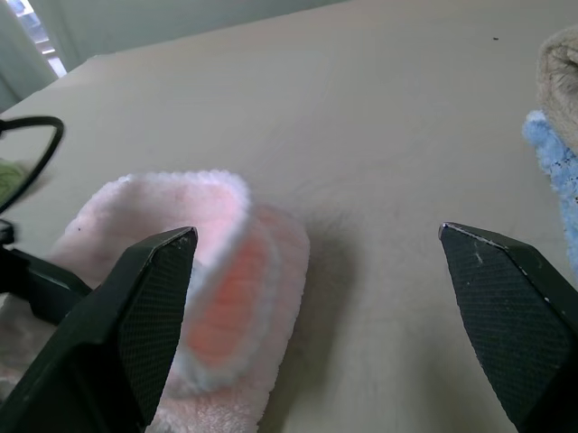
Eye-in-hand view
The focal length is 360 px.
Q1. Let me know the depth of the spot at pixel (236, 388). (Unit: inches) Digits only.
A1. 6

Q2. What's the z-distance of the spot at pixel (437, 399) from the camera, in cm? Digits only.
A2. 14

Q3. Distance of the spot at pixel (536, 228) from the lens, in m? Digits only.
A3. 0.19

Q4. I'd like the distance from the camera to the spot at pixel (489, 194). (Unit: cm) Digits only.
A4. 22

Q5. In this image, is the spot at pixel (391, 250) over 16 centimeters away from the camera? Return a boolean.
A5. True

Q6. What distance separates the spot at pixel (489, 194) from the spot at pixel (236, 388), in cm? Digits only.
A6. 18

